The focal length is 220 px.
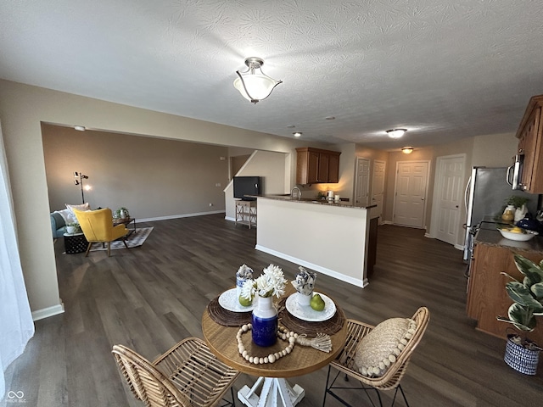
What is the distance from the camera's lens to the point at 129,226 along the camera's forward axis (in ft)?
21.9

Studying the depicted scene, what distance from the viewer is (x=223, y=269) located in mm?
3750

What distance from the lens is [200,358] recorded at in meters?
1.40

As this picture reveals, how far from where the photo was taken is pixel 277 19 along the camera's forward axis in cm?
129

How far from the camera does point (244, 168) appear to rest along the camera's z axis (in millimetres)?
7355

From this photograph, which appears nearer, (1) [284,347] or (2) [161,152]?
(1) [284,347]

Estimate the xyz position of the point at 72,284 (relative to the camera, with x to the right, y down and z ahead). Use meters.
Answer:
(-2.82, 1.15, 3.17)

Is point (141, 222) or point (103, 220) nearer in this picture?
point (103, 220)

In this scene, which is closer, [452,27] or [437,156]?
[452,27]

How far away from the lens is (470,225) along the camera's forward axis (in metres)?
3.99

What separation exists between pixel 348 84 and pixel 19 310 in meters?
3.62

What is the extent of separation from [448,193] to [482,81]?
13.4 ft

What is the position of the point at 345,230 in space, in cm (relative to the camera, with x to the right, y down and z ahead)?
(111, 40, 334)

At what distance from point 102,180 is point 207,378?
7.25m

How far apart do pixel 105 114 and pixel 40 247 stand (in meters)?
1.65

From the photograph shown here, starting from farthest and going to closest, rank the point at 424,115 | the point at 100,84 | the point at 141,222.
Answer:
the point at 141,222 > the point at 424,115 > the point at 100,84

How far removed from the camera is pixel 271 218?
14.8ft

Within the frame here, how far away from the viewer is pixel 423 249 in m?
4.77

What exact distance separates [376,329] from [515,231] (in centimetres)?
216

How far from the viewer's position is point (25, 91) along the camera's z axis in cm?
223

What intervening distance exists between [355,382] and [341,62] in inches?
98.2

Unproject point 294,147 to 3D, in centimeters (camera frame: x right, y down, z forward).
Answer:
(56, -136, 537)

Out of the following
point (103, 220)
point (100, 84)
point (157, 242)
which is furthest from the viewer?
point (157, 242)
